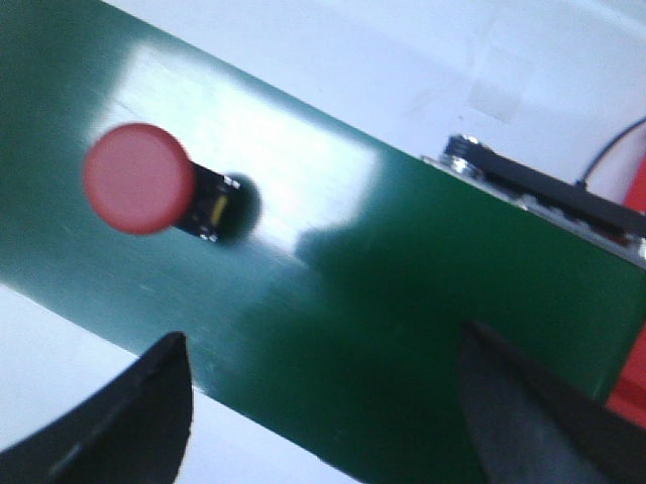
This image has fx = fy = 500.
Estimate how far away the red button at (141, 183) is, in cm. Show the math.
Actual span ~ 3.5 cm
Edge pixels: (108, 133), (169, 225)
Apparent span = sqrt((169 - 108)**2 + (225 - 133)**2) = 110 px
Distance from the camera = focal length * actual span / apparent span = 500 * 3.5 / 110 = 15.9 cm
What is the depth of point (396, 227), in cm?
23.6
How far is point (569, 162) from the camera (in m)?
0.302
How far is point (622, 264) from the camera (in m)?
0.231
